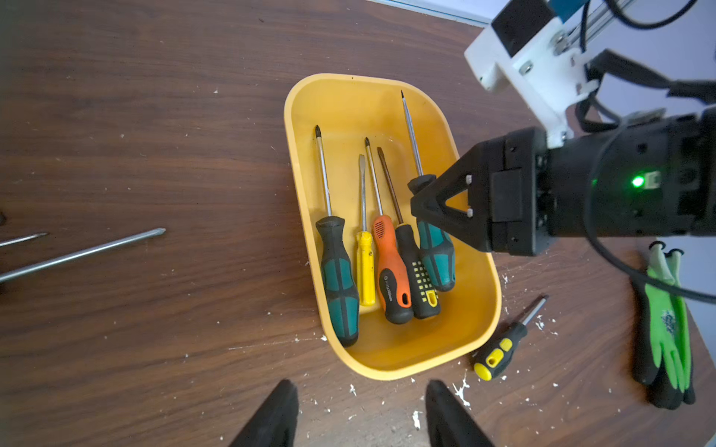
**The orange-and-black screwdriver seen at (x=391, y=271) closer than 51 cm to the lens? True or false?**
True.

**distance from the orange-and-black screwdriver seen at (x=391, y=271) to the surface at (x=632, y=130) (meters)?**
Approximately 0.172 m.

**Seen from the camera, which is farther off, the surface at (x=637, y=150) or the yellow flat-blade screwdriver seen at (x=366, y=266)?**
The yellow flat-blade screwdriver seen at (x=366, y=266).

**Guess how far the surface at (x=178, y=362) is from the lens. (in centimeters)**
Approximately 19.2 cm.

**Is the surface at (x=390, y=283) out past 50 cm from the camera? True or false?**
False.

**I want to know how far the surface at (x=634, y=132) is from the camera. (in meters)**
Approximately 0.122 m.

